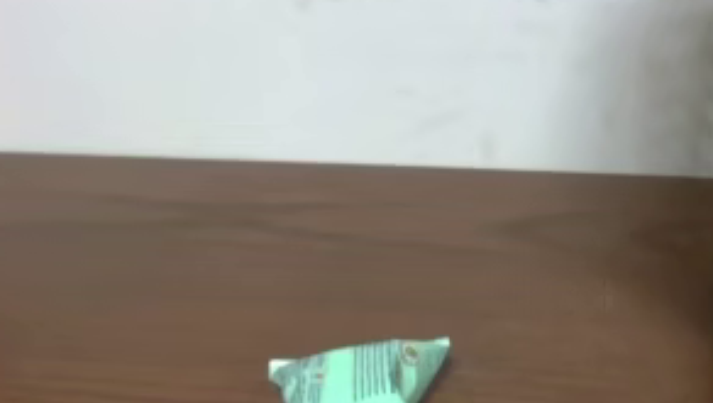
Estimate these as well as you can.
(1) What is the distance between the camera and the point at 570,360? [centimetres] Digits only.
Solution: 40.3
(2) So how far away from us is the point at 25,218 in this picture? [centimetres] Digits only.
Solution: 62.2
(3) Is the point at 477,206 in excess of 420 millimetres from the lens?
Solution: Yep
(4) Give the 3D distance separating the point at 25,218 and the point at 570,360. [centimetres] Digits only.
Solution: 41.9
